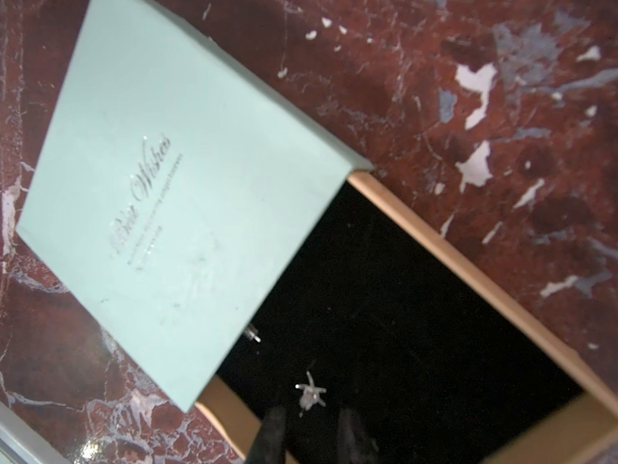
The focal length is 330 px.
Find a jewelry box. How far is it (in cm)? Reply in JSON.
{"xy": [178, 186], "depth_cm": 9.4}
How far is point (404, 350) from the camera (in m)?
0.10
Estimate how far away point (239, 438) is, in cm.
10.7
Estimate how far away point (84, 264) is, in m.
0.11
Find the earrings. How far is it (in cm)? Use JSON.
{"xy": [310, 394], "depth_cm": 10.8}
